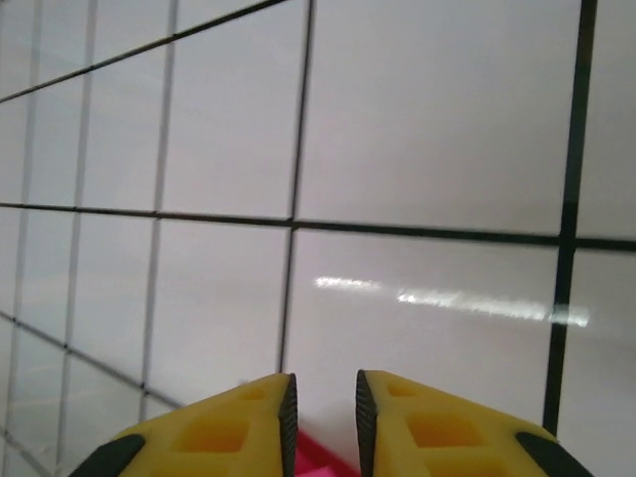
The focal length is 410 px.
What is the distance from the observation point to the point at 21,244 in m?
0.348

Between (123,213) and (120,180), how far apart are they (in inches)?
0.86

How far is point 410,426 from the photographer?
68 mm

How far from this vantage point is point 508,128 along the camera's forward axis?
12.3cm

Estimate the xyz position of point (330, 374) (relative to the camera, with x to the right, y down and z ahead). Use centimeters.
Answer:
(0.5, 5.3, 15.6)

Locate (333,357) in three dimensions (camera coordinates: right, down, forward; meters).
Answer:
(0.006, 0.046, 0.156)

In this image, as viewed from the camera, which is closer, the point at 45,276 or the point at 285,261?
the point at 285,261

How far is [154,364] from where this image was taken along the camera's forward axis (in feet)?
0.737

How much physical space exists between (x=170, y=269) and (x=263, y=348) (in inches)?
3.02

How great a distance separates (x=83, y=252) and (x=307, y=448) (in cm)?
21.2

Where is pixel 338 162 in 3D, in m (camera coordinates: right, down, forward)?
(0.008, -0.030, 0.159)

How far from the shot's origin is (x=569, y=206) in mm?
113

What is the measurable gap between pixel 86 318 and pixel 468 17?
0.919ft

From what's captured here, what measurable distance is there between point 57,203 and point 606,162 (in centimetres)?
34.1

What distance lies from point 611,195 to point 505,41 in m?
0.056

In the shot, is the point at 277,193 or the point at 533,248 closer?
the point at 533,248

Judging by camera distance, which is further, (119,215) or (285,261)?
(119,215)

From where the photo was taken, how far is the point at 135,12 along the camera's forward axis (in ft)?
0.825

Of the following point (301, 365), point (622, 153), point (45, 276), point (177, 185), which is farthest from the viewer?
point (45, 276)

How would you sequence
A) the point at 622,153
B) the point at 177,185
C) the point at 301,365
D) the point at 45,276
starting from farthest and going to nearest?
the point at 45,276, the point at 177,185, the point at 301,365, the point at 622,153

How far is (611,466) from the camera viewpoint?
0.104m

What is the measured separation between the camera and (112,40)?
268mm

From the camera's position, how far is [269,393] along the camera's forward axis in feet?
0.259
